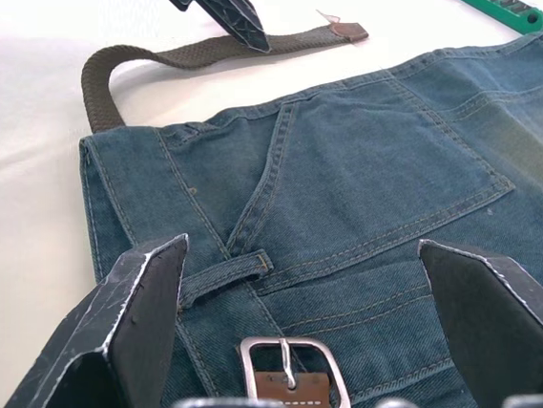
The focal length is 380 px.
[request] Please tell me the depth of the surface at x=307, y=276 as seen from the camera.
(1) 13.2 centimetres
(2) 19.6 centimetres
(3) 28.9 centimetres
[reply] (2)
[request] Please tell me the depth of the buckle at pixel x=290, y=368 as seen from the camera.
(1) 22.6 centimetres
(2) 15.7 centimetres
[reply] (2)
[request] Please tell me the depth of the surface at x=95, y=344 as seen from the camera.
(1) 1.2 centimetres
(2) 2.7 centimetres
(3) 5.9 centimetres
[reply] (3)
[request] Please tell me the depth of the surface at x=493, y=203 as seen from the camera.
(1) 13.7 centimetres
(2) 24.0 centimetres
[reply] (2)
[request] Please tell me the depth of the surface at x=133, y=109 as seen from the camera.
(1) 7.7 centimetres
(2) 14.7 centimetres
(3) 27.9 centimetres
[reply] (3)
[request] Please tell me the depth of the surface at x=214, y=305 as seen from the camera.
(1) 6.7 centimetres
(2) 17.6 centimetres
(3) 4.1 centimetres
(4) 10.9 centimetres
[reply] (2)
